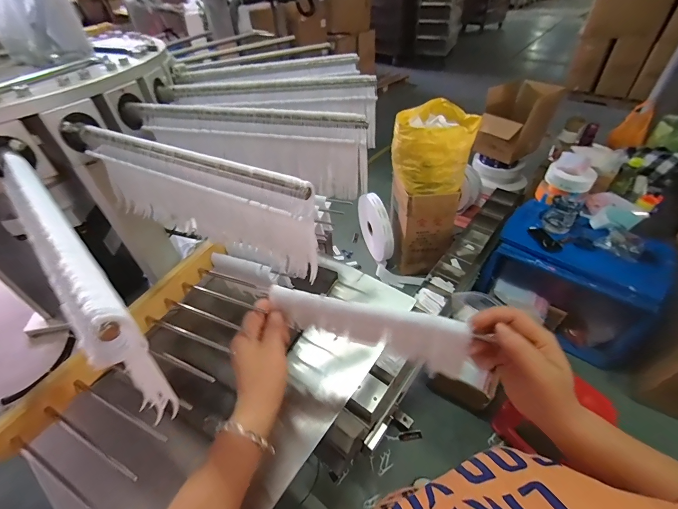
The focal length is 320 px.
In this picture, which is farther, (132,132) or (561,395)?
(132,132)

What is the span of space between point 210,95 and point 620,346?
1.799m

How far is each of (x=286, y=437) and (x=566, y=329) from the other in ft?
5.224

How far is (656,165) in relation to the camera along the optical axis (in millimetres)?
1606

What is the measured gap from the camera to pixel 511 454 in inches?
11.43

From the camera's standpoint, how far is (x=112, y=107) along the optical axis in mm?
287

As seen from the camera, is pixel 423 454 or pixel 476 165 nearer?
pixel 423 454

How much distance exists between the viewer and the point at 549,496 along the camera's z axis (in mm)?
236

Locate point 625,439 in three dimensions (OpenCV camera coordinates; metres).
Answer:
(0.270, 0.174, 0.301)

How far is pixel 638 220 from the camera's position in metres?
1.481

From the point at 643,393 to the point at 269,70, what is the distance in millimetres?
1895

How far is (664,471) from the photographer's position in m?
0.289

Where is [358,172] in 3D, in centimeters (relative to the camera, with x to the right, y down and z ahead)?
(1.8, -7.4, 28.6)

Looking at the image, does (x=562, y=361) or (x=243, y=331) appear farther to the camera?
(x=243, y=331)

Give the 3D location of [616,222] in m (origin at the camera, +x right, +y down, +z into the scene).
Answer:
(1.284, -0.146, 1.472)

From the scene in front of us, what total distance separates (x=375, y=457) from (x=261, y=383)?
3.753 feet

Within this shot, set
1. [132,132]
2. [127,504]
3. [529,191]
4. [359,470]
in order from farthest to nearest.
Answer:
[529,191] → [359,470] → [127,504] → [132,132]

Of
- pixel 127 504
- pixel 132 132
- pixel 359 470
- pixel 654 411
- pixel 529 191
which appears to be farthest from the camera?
pixel 529 191

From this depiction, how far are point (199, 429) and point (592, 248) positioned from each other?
1.649 m

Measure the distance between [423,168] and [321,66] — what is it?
110.6 centimetres

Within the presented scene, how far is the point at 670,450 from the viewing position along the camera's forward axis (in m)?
1.312

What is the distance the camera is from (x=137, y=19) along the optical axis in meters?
0.818

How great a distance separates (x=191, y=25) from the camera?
2.581 ft
